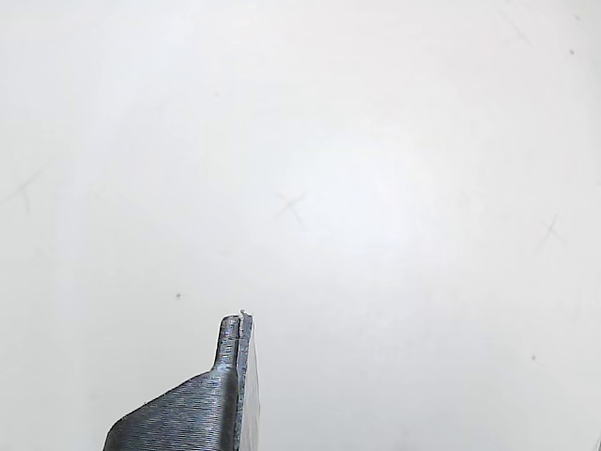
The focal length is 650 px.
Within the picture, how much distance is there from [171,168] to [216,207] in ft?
0.109

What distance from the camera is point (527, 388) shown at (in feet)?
1.027

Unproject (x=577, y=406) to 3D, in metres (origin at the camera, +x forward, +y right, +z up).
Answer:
(0.311, 0.141, -0.097)

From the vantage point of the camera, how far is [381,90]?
37.2 cm

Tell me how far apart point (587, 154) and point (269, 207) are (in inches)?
7.98

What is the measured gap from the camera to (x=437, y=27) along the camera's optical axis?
399 millimetres

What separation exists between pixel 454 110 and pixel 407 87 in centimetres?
3.1

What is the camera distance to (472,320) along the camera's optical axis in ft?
1.064

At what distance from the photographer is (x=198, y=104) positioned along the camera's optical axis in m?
0.353

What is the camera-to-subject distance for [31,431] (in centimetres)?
27.2

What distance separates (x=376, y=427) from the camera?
0.976 feet

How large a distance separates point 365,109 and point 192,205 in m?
0.113

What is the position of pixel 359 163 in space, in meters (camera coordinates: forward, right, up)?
(0.351, 0.022, 0.035)

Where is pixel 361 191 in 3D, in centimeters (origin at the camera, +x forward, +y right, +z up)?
(34.5, 2.3, 2.0)

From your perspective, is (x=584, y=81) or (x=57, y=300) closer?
(x=57, y=300)

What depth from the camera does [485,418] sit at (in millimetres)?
305

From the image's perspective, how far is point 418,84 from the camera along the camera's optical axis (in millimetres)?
378

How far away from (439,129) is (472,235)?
6.7cm

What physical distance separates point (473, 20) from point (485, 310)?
0.202 metres
